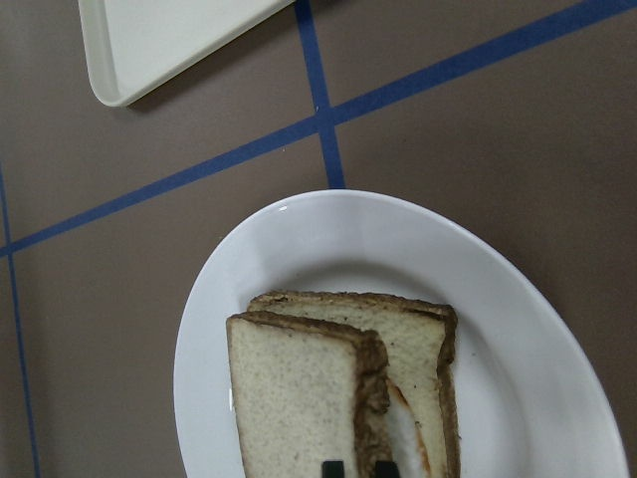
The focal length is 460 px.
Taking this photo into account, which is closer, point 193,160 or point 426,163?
point 426,163

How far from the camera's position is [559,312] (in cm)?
18.7

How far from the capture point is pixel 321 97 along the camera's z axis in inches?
9.82

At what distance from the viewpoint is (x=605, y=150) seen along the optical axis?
176 millimetres

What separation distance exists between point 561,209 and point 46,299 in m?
0.440

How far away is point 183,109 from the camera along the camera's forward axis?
31.3 cm

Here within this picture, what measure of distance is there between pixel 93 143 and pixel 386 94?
10.52 inches

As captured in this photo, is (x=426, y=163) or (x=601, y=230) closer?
(x=601, y=230)

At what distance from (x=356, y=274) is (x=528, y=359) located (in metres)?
0.083

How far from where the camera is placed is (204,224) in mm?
306

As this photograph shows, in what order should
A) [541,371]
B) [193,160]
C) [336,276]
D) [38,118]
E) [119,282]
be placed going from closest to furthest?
1. [541,371]
2. [336,276]
3. [193,160]
4. [119,282]
5. [38,118]

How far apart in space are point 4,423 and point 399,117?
1.787 feet

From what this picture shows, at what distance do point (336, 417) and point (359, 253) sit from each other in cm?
7.2

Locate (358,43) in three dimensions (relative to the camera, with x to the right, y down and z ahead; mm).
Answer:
(20, -99, 235)

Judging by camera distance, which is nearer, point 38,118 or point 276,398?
point 276,398

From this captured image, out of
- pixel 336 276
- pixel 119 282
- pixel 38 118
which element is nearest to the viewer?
pixel 336 276

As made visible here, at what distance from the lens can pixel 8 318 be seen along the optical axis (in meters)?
0.486

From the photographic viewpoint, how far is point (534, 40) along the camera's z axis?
0.619 ft

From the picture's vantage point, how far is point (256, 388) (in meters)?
0.207

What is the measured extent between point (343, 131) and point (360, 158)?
0.059 ft

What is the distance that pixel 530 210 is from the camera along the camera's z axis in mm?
192

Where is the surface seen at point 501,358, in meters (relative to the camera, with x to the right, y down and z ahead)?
(0.072, 0.048, 0.182)

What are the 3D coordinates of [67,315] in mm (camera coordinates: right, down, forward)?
(-226, 70, 412)
